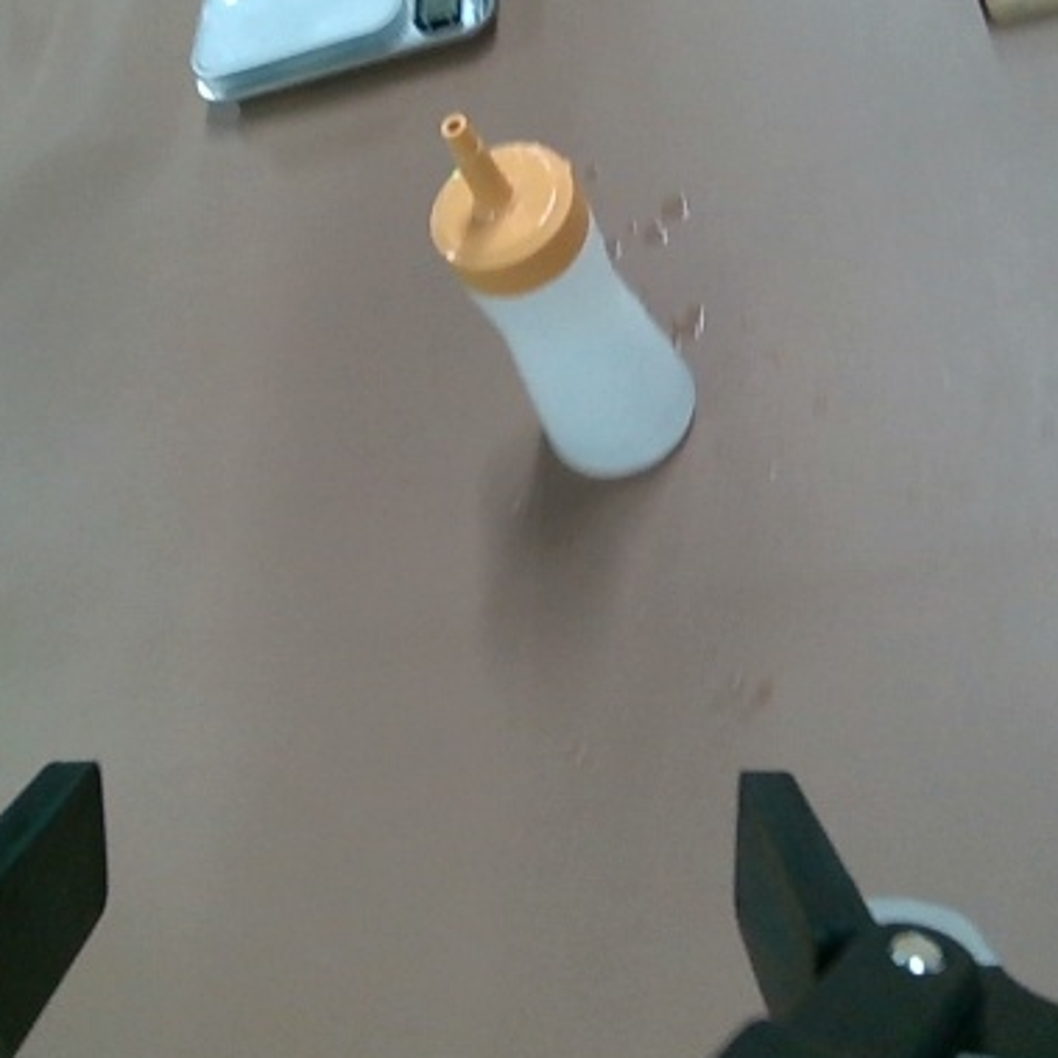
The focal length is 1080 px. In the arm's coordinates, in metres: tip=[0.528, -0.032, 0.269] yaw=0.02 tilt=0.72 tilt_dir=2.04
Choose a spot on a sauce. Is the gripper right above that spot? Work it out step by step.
Sauce: at (570, 322)
Spot straight below the gripper: (739, 911)
Error right in the image ≈ -0.018 m
Error up in the image ≈ 0.187 m
Image right, in the arm's axes = (cos(yaw), sin(yaw)) = (cos(0.02), sin(0.02)) = (1.000, 0.020)
Image up, in the arm's axes = (-sin(yaw), cos(yaw)) = (-0.020, 1.000)
Move = error right × image right + error up × image up = -0.018 × (1.000, 0.020) + 0.187 × (-0.020, 1.000) = (-0.022, 0.187) m
Target = tip + move = (0.528, -0.032) + (-0.022, 0.187) = (0.506, 0.155) m
Length of the move = √((-0.022)² + 0.187²) = 0.188 m
Lined up (within 0.02 m)? 0.188 ≥ 0.02, so no
